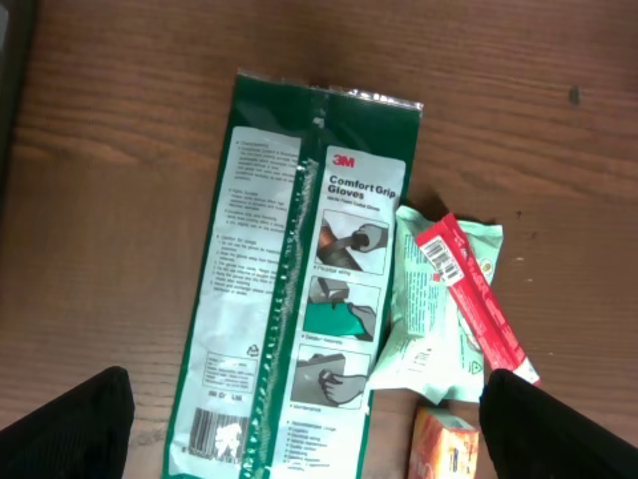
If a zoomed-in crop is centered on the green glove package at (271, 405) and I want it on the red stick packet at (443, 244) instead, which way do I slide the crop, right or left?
right
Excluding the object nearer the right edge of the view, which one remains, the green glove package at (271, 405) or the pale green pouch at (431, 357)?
the green glove package
